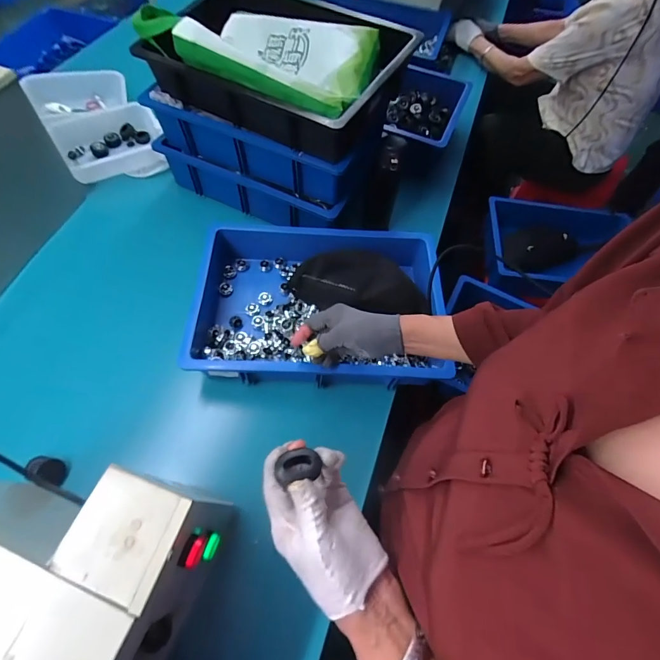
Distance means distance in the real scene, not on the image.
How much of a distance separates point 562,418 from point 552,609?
9.2cm

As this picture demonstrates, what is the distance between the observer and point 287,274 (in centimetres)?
76.7

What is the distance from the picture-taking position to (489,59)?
1.20 m

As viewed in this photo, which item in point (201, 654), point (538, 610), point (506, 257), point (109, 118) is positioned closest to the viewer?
point (538, 610)

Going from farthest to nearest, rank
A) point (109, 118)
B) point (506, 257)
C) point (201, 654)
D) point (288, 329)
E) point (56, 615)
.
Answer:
1. point (506, 257)
2. point (109, 118)
3. point (288, 329)
4. point (201, 654)
5. point (56, 615)

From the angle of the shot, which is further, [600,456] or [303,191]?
[303,191]

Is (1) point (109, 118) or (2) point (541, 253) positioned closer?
(1) point (109, 118)

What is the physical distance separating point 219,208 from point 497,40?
119.1cm

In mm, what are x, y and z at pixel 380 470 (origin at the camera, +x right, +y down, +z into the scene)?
(103, 289, 784)

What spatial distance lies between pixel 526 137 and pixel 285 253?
103.9cm

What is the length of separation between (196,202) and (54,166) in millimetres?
279

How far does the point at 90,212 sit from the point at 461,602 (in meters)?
0.98

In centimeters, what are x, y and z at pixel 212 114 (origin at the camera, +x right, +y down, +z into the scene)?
(-22.1, -40.6, 69.0)

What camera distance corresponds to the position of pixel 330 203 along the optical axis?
29.26 inches

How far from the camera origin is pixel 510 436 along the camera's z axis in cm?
25.2

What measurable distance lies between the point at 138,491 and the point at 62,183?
2.501 ft

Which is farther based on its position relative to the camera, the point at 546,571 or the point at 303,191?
the point at 303,191

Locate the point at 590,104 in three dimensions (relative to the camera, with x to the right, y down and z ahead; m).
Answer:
(0.803, -0.698, 1.143)

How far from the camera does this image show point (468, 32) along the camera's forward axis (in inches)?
49.43

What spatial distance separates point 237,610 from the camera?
0.53 metres

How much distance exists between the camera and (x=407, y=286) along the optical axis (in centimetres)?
69.2

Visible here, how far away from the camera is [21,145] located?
0.69 meters

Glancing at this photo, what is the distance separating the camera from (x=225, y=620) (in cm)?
52.4
